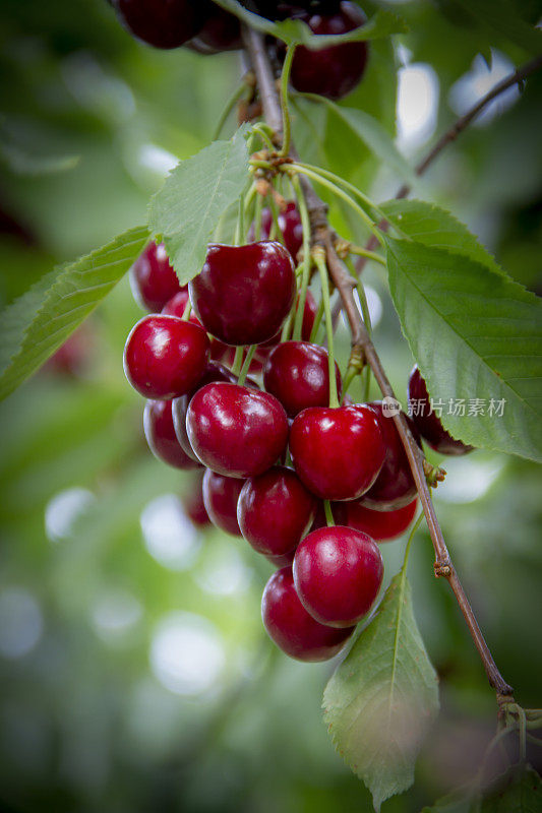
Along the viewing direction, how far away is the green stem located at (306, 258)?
22.5 centimeters.
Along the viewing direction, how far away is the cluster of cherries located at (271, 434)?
20.4 centimeters.
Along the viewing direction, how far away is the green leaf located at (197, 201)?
19.8 centimeters.
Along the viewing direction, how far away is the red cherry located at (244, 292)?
20.3 centimeters.
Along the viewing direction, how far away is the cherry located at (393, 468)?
21.7 centimeters.
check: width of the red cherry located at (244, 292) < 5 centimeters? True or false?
True.
